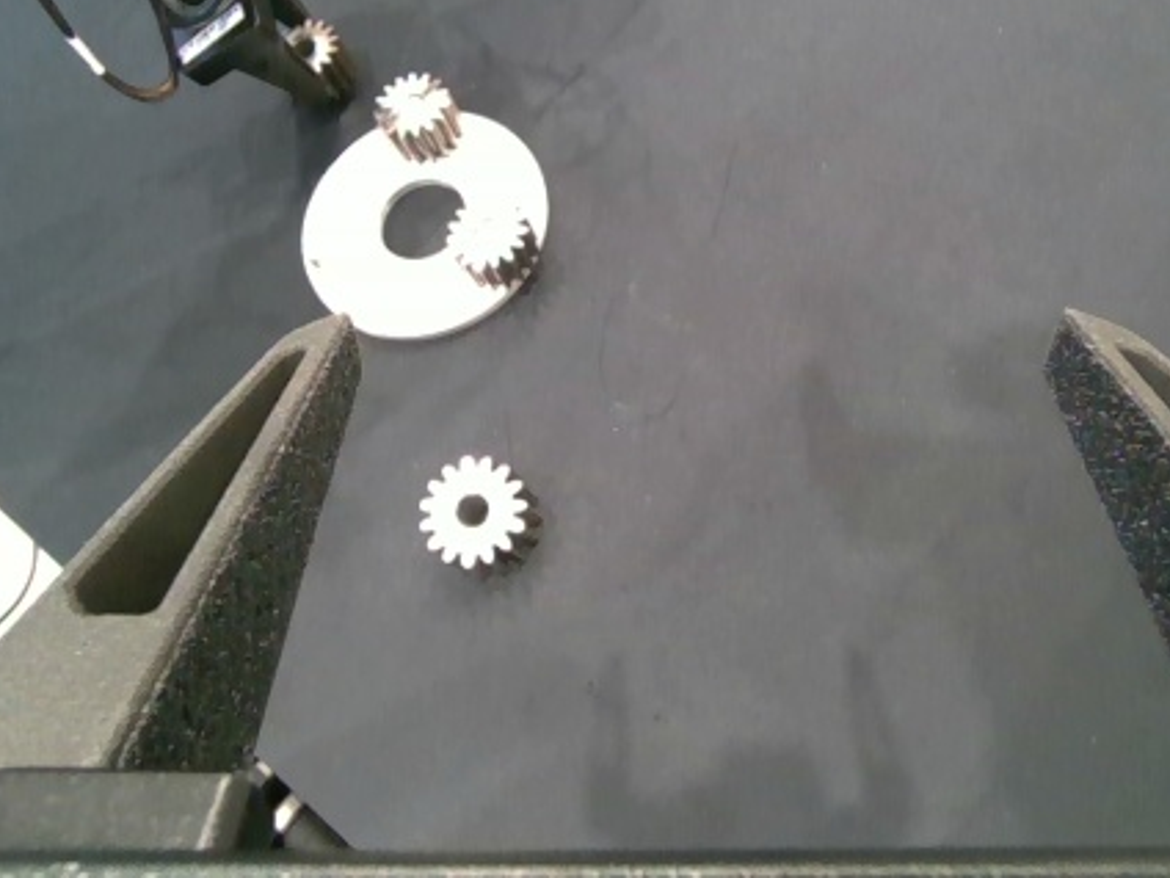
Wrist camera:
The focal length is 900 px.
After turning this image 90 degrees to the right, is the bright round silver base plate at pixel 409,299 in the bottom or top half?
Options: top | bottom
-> top
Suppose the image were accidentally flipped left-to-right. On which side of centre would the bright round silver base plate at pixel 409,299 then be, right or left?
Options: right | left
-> right
